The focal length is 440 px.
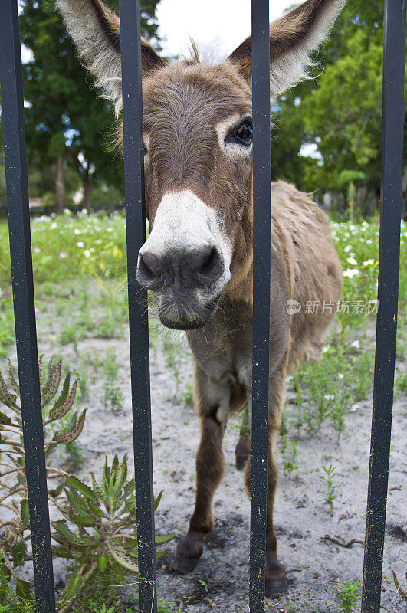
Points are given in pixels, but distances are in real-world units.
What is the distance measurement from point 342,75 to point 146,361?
21.0 meters

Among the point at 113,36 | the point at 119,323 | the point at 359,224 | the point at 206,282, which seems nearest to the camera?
the point at 206,282

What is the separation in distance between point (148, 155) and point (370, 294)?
11.5ft

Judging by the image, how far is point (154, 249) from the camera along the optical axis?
116 cm

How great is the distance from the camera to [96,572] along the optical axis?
65.8 inches

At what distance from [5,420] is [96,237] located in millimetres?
6108

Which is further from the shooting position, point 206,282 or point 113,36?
point 113,36

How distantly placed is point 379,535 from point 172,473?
1.67 m

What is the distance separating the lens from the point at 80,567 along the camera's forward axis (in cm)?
157

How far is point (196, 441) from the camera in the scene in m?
3.16

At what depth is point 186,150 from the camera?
1409 mm

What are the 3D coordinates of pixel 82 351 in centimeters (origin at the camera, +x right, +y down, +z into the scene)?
(-125, 46, 455)

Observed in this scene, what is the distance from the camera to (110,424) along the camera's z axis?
332 centimetres

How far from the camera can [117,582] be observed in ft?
5.81

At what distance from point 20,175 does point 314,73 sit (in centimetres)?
147

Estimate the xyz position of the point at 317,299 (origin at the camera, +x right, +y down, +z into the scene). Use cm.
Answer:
(81, -5, 313)

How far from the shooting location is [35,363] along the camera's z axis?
52.1 inches

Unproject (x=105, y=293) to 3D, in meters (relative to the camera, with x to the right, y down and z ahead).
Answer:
(-1.39, -0.18, 6.26)

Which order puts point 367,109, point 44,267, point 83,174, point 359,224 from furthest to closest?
point 83,174, point 367,109, point 359,224, point 44,267

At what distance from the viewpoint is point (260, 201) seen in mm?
1174

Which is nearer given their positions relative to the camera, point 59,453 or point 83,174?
point 59,453

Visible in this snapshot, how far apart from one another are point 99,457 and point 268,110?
245 cm

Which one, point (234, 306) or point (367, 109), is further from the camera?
point (367, 109)
